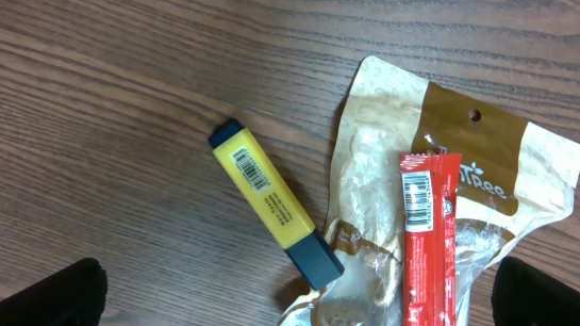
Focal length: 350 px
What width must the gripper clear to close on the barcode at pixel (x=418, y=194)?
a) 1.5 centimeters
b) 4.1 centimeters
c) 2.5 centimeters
a

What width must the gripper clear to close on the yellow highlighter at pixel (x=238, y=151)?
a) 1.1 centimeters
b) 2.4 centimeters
b

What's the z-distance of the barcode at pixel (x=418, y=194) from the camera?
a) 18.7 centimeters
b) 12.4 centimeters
a

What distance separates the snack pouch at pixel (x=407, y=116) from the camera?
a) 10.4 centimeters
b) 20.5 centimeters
b

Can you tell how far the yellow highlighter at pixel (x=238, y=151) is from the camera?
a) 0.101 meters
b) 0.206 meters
b

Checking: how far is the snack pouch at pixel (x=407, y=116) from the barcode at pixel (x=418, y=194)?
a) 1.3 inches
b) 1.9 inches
b

